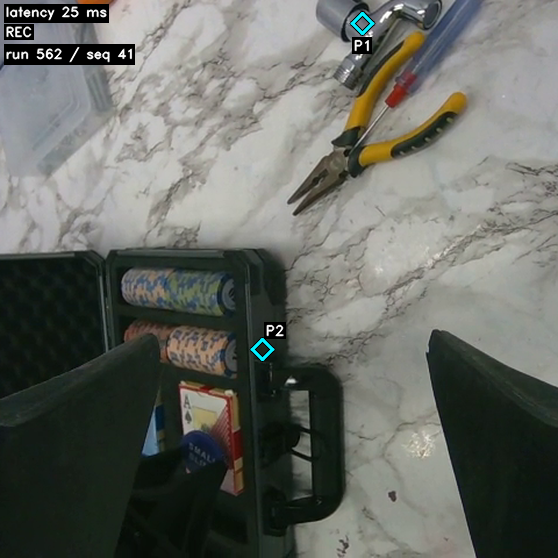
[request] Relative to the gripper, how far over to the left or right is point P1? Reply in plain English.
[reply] Lining my fingers up with point P1 takes a sideways move of 4.3 cm to the right.
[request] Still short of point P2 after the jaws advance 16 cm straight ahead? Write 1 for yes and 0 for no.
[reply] 0
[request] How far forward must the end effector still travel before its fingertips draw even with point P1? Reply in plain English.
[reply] The axial distance from the jaws to point P1 is 26.3 cm.
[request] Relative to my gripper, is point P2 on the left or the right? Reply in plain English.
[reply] Point P2 lies to the gripper's left.
